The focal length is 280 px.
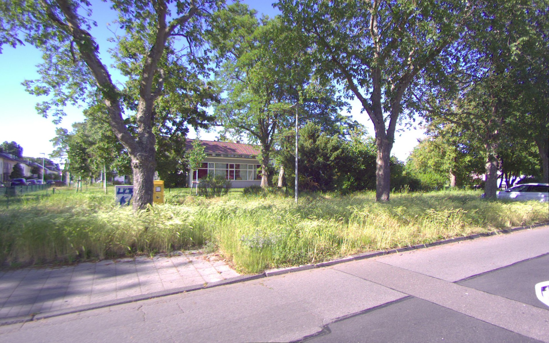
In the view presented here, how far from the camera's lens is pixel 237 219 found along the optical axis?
6644mm

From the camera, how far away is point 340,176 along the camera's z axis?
21.7m

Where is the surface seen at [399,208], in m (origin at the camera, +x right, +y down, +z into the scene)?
(3.65, 1.01, 8.38)

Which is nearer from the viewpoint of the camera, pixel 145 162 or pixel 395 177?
pixel 145 162

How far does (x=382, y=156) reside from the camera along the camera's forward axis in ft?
34.8

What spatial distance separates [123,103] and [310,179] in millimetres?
12696

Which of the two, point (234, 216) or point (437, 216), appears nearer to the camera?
point (234, 216)

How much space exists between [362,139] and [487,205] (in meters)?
15.0

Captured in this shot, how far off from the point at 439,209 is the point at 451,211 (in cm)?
39

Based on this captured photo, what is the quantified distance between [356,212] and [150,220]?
5.44 meters

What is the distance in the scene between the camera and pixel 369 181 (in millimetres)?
23079

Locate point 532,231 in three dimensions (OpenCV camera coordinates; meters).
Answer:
(7.69, 1.68, 8.47)

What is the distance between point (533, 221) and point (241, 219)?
1098cm

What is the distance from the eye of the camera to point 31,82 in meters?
7.62

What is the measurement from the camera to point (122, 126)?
6.18 meters

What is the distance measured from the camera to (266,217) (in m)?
6.35

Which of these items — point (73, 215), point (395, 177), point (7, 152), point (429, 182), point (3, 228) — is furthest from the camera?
point (7, 152)

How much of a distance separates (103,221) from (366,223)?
6203 mm

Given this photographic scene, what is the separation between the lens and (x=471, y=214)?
8.86 metres

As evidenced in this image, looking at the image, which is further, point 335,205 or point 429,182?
point 429,182

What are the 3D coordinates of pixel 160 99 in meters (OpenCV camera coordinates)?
(-4.29, -2.63, 10.39)

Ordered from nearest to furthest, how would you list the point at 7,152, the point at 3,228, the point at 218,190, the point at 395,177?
the point at 3,228
the point at 218,190
the point at 395,177
the point at 7,152

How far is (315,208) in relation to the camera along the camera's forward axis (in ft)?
27.9
